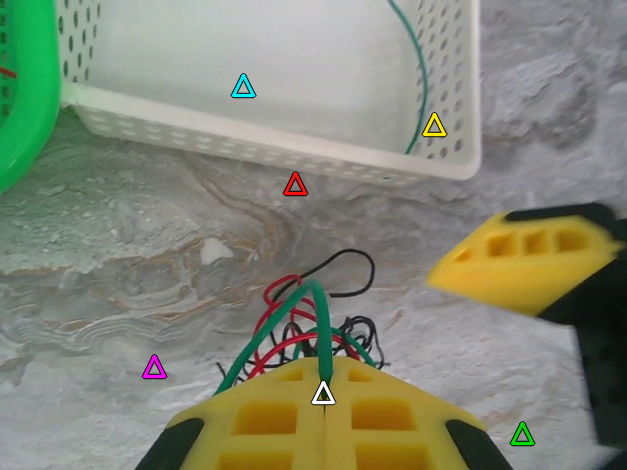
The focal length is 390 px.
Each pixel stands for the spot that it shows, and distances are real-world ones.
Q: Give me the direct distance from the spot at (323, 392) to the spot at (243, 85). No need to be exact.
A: 262 millimeters
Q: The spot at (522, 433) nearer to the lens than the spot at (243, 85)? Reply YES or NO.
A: NO
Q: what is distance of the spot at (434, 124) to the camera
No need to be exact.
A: 291 millimeters
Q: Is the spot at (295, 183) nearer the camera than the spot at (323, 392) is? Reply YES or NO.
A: NO
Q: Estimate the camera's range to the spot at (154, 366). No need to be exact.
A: 243 millimeters
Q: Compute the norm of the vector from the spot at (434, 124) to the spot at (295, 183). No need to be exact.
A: 114 millimeters
